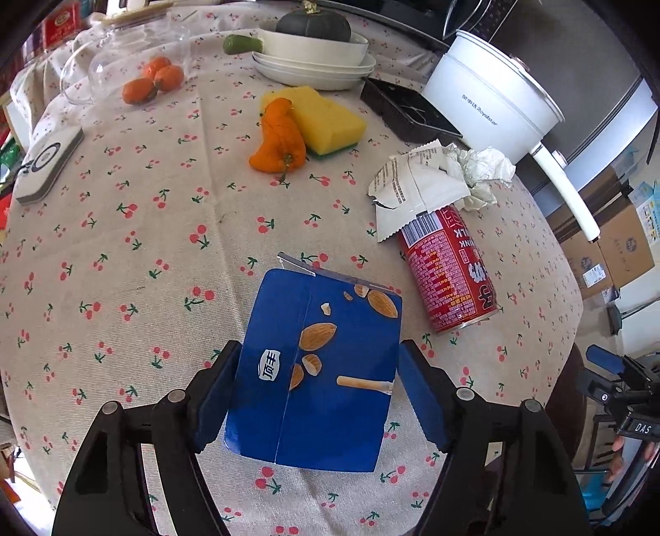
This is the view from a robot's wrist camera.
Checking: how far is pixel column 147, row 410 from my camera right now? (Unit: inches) 2.5 in.
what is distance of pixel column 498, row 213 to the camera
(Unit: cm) 26.3 cm.
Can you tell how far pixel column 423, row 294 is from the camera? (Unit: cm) 16.2 cm.
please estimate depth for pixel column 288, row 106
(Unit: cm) 17.1 cm.
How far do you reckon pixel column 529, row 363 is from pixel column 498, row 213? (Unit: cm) 19.0 cm.
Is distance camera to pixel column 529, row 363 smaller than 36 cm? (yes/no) Yes.
